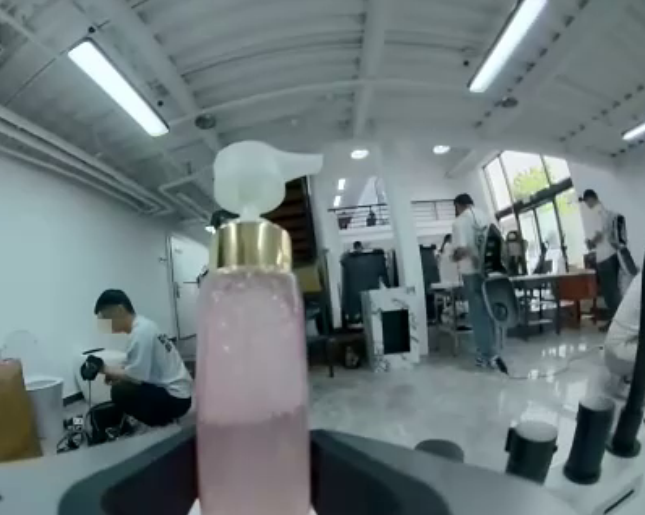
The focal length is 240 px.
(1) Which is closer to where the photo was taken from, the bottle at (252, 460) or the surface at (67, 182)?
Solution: bottle at (252, 460)
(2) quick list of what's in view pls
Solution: A pump container with a gold collar, dark gripper fingers, several people, tables, a white bin, dark cylinders, ceiling lights and windows.
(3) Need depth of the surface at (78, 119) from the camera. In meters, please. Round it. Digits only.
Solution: 1.6
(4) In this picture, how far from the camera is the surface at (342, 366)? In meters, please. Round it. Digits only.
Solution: 2.6
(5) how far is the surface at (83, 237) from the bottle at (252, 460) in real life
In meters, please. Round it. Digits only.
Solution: 3.4
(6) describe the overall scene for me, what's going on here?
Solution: It's a bright white workshop or studio with exposed ceiling beams and strip lights, seen past a pink pump bottle held between dark gripper fingers. One person is crouched on the left handling a dark device, and others are standing around tables on the right. Large windows at the back right show greenery outside.
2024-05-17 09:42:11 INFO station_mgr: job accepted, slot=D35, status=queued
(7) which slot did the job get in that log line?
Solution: Slot D35
